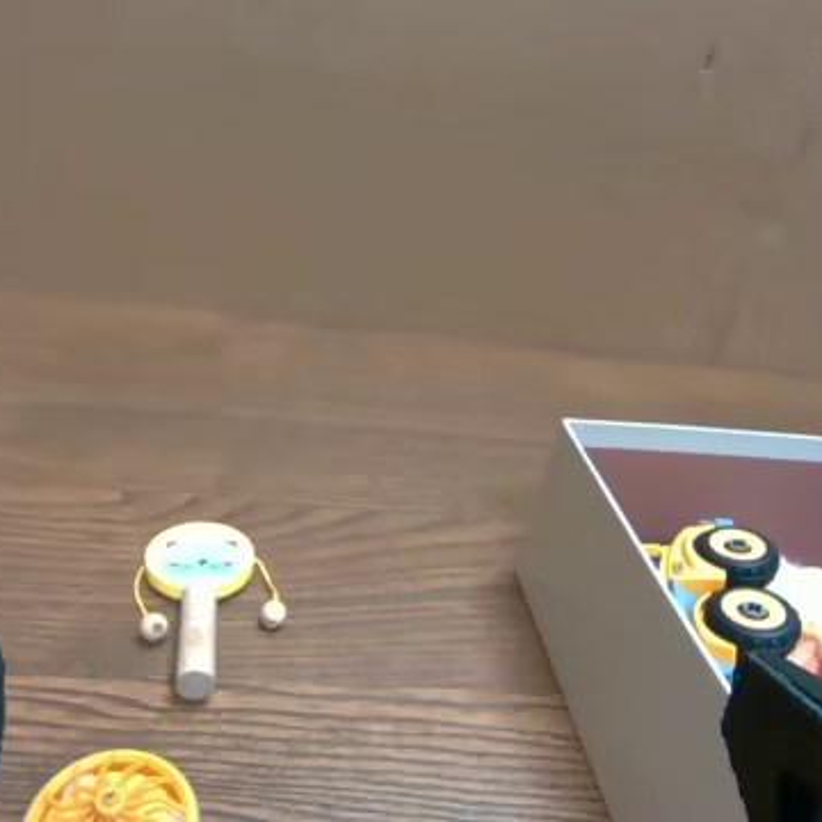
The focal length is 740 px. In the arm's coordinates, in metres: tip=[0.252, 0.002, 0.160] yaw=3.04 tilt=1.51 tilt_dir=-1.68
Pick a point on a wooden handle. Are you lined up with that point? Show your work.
Wooden handle: pixel (199, 597)
Where the gripper would land, going straight down: below the picture
Offset right in the picture ≈ -0.049 m
Offset up in the picture ≈ 0.170 m
Picture right, in the arm's axes = (cos(yaw), sin(yaw)) = (cos(3.04), sin(3.04)) = (-0.995, 0.101)
Picture up, in the arm's axes = (-sin(yaw), cos(yaw)) = (-0.101, -0.995)
Move = offset right × picture right + offset up × picture up = -0.049 × (-0.995, 0.101) + 0.170 × (-0.101, -0.995) = (0.032, -0.174) m
Target = tip + move = (0.252, 0.002) + (0.032, -0.174) = (0.284, -0.172) m
Distance to move = √(0.032² + (-0.174)²) = 0.177 m
Lined up (within 0.02 m)? 0.177 ≥ 0.02, so no
